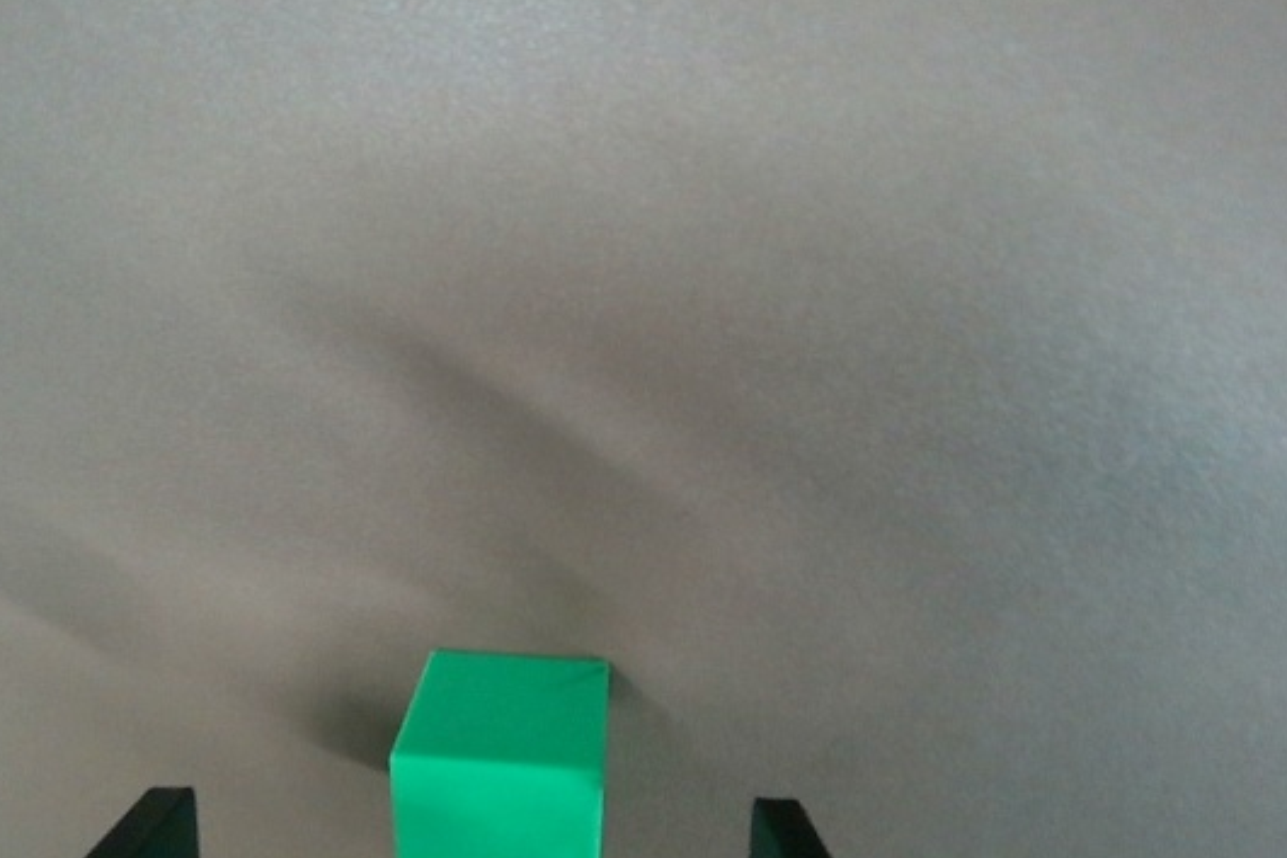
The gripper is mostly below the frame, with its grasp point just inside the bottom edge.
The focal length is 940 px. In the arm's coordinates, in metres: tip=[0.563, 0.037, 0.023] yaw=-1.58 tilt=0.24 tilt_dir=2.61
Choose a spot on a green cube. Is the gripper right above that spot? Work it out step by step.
Green cube: at (502, 793)
Where the gripper would land: (474, 855)
Offset right in the image ≈ 0.009 m
Offset up in the image ≈ 0.024 m
Image right, in the arm's axes = (cos(yaw), sin(yaw)) = (cos(-1.58), sin(-1.58)) = (-0.009, -1.000)
Image up, in the arm's axes = (-sin(yaw), cos(yaw)) = (1.000, -0.009)
Move = offset right × image right + offset up × image up = 0.009 × (-0.009, -1.000) + 0.024 × (1.000, -0.009) = (0.024, -0.009) m
Target = tip + move = (0.563, 0.037) + (0.024, -0.009) = (0.587, 0.028) m
Length of the move = √(0.024² + (-0.009)²) = 0.026 m
Lined up (within 0.02 m)? 0.026 ≥ 0.02, so no
